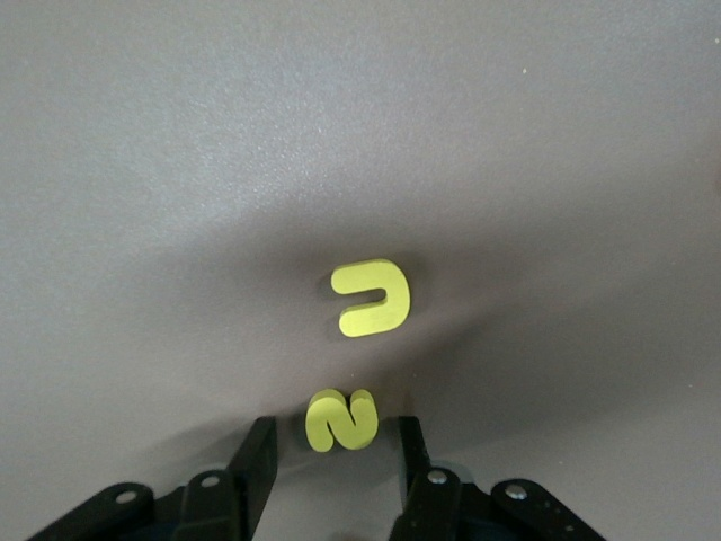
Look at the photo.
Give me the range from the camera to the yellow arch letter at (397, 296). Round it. 0.14 m
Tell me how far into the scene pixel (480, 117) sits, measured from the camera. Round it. 0.14 m
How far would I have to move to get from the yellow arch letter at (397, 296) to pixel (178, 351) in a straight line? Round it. 0.08 m
